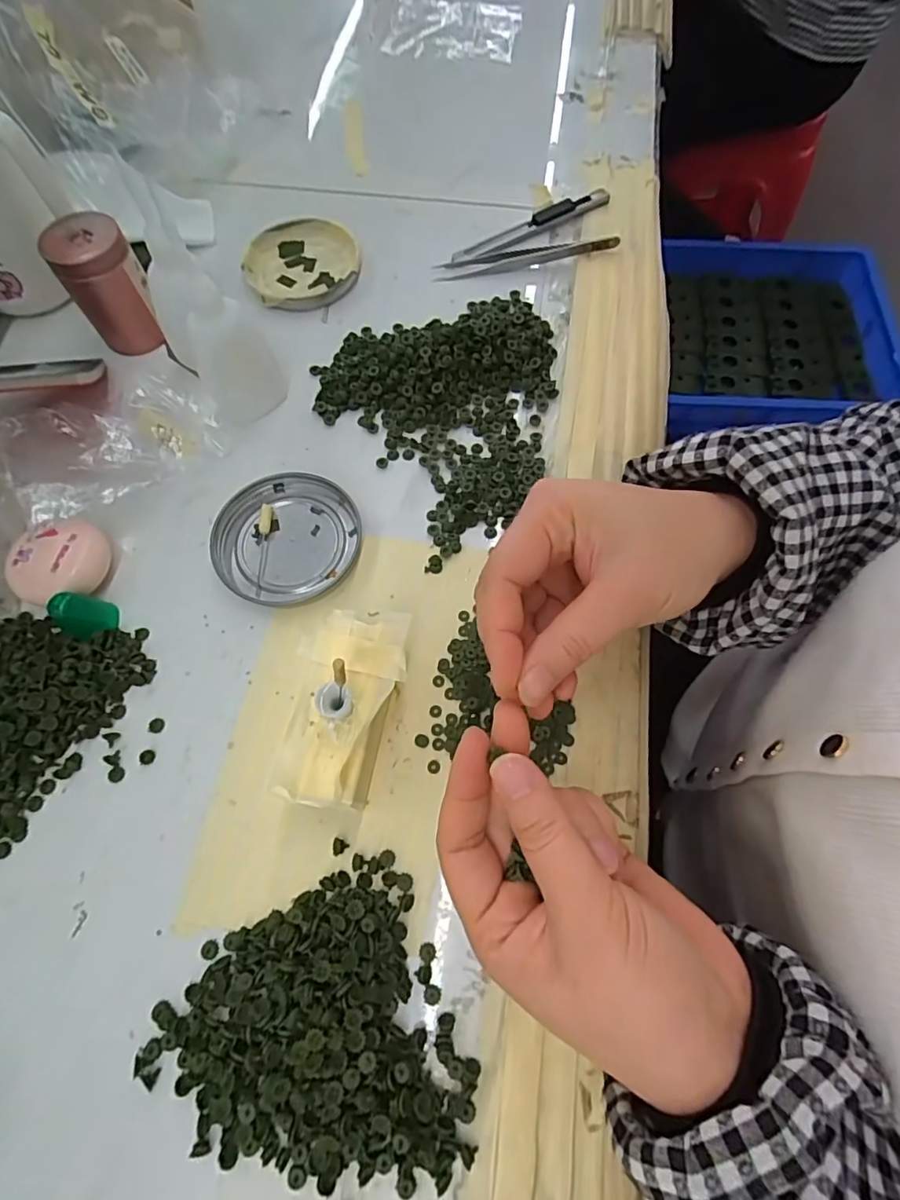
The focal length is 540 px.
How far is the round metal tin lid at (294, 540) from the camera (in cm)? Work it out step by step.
Edges: (209, 540), (362, 540)
Physical size ≈ 8.4 cm
Apparent size = 362 - 209 = 153 px
Distance from the camera = focal length * physical size / apparent size = 540 * 8.4 / 153 = 29.6 cm
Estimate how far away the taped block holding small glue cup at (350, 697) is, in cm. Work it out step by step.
Edges: (370, 615), (315, 807)
Physical size ≈ 9.2 cm
Apparent size = sqrt((370 - 315)^2 + (807 - 615)^2) = 200 px
Distance from the camera = focal length * physical size / apparent size = 540 * 9.2 / 200 = 24.8 cm
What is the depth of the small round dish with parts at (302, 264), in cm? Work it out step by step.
Edges: (241, 264), (360, 264)
Physical size ≈ 8.3 cm
Apparent size = 360 - 241 = 119 px
Distance from the camera = focal length * physical size / apparent size = 540 * 8.3 / 119 = 37.7 cm
